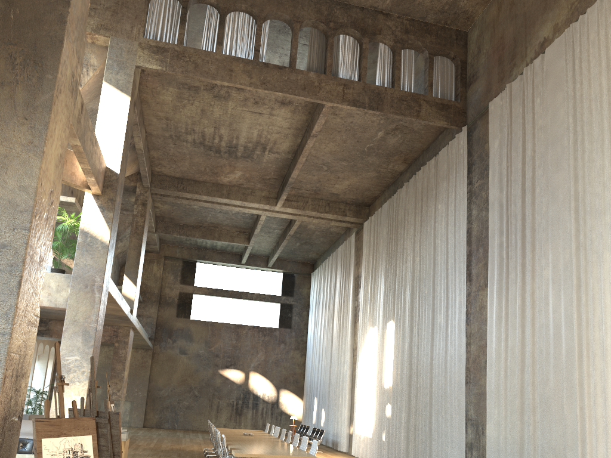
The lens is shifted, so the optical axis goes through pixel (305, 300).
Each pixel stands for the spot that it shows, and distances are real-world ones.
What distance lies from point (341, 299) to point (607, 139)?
571 inches

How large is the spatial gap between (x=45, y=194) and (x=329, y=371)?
749 inches

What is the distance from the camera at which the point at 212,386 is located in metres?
27.0

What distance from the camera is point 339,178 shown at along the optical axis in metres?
17.9

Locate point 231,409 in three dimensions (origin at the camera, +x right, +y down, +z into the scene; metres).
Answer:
(-3.83, 5.65, 27.04)

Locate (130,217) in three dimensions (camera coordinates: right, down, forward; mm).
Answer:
(-7310, -3421, 21887)

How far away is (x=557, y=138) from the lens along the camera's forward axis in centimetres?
937

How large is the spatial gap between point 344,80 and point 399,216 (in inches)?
202

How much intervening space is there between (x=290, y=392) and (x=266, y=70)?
18.7 meters

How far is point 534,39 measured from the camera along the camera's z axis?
10669 mm

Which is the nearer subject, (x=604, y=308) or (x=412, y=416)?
(x=604, y=308)

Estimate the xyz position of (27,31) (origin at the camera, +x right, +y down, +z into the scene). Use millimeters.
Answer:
(-2223, -2146, 4196)

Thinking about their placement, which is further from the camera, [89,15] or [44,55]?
[89,15]

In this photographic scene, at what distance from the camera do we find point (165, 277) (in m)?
27.5

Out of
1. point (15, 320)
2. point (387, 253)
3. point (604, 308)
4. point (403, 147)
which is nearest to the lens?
point (15, 320)

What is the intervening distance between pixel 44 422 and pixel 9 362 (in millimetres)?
504

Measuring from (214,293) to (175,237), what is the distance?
12.2 feet

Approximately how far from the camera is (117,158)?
11.1m

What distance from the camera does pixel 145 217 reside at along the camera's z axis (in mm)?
18294

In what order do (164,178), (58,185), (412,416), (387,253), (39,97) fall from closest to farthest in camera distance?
(39,97) → (58,185) → (412,416) → (387,253) → (164,178)

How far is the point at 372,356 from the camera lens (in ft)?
57.6

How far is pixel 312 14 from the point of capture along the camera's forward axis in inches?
502

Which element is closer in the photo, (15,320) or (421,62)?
(15,320)
